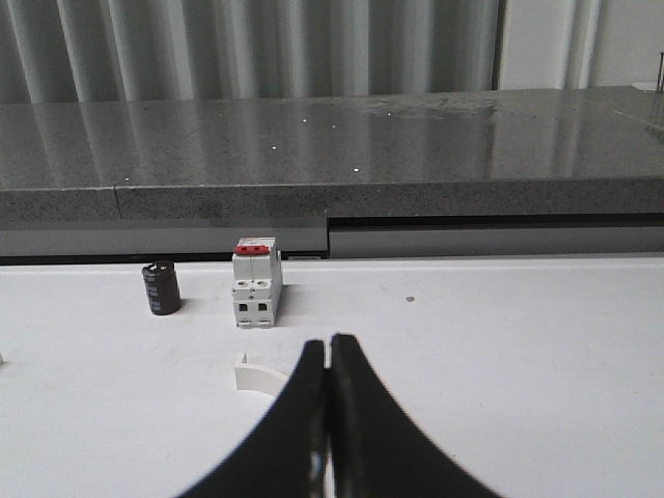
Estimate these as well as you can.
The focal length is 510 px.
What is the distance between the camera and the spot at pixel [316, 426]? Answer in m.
0.081 m
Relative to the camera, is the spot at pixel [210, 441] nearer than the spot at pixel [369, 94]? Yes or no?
yes
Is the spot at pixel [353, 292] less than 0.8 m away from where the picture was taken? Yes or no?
yes
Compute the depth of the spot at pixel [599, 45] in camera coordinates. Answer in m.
1.018 m
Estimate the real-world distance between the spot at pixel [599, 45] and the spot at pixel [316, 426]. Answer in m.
1.154 m
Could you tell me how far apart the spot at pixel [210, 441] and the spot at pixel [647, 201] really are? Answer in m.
0.486 m
